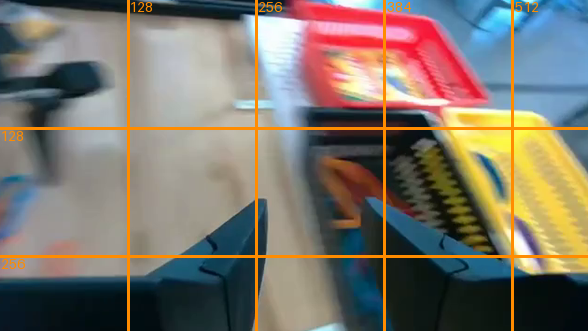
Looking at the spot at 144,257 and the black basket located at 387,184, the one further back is the spot at 144,257.
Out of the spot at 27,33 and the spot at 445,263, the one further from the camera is the spot at 27,33.
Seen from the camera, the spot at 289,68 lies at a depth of 0.29 m.
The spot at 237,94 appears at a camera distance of 0.43 m.
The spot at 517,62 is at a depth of 2.67 m.
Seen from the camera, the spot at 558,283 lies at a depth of 0.04 m.
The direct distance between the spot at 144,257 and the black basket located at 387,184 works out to 0.24 m.
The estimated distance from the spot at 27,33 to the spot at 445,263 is 0.51 m.
